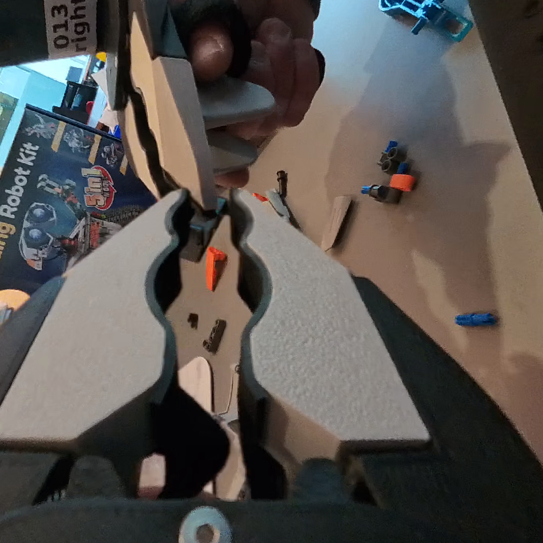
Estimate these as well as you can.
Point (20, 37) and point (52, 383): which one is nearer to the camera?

Point (52, 383) is nearer.

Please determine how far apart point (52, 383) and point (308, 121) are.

About 33.9 centimetres apart.

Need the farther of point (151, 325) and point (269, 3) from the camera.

Looks like point (269, 3).

